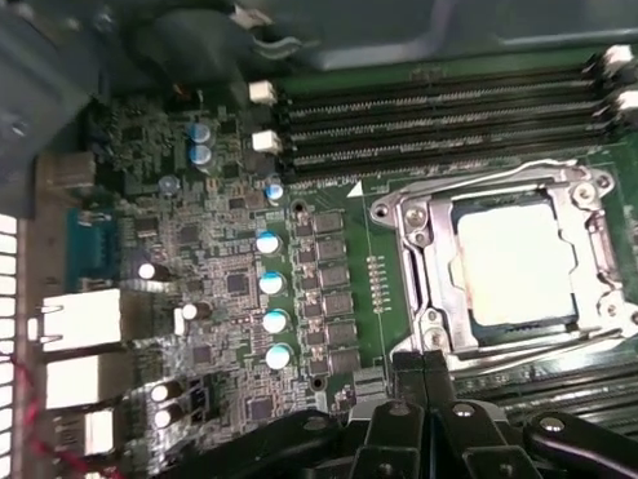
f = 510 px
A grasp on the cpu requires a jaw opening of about 45 millimeters.
